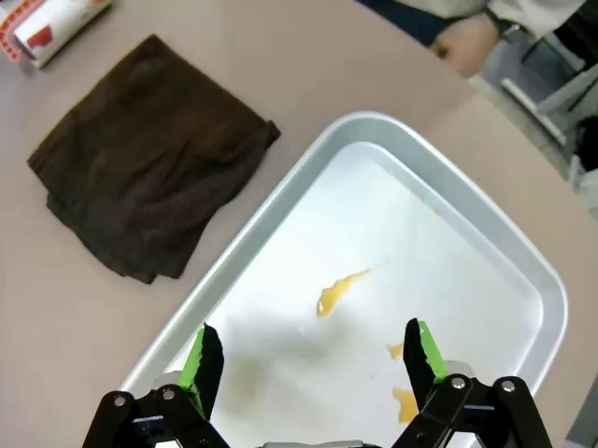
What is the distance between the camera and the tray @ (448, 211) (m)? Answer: 0.277m
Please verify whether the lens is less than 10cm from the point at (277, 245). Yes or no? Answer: no
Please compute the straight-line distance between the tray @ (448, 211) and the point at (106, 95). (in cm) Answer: 31.0cm
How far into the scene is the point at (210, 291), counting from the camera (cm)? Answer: 22.2cm
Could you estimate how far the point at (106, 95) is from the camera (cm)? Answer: 24.1cm
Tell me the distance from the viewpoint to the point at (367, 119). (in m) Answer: 0.254m
